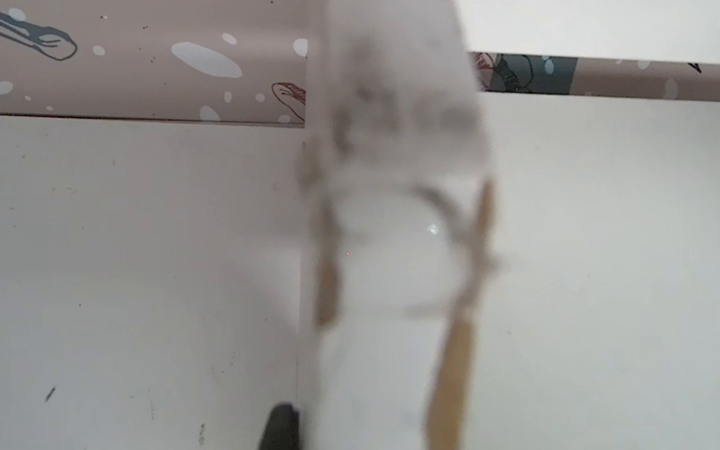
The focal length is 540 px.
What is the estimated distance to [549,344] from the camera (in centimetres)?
14.6

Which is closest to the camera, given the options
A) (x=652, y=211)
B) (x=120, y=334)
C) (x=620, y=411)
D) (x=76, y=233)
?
(x=620, y=411)

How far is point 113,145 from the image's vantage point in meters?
0.475

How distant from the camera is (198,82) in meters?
0.498

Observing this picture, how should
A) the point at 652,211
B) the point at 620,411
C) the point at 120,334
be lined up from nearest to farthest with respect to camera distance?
the point at 620,411, the point at 652,211, the point at 120,334

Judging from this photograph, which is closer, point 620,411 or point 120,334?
point 620,411

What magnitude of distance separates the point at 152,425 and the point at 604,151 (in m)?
0.315

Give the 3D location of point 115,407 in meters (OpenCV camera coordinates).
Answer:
(-0.158, 0.107, 0.369)

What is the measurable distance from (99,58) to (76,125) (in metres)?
0.062

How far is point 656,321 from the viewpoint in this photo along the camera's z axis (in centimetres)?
15.4

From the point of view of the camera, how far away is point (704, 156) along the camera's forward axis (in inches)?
7.40

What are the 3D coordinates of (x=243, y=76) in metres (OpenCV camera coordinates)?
(-0.112, -0.134, 0.498)

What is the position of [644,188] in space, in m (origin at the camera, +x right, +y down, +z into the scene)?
(0.092, -0.012, 0.177)

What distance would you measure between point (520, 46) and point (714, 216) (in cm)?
8.1

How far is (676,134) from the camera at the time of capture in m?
0.192

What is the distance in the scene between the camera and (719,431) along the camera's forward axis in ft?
0.462

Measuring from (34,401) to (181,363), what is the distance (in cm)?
9.2

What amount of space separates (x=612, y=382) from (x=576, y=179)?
0.059m

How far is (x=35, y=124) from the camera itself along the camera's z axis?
0.479 m

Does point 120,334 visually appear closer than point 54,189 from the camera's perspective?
Yes

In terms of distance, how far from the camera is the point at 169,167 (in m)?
0.470

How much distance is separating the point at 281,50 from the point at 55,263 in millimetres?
246
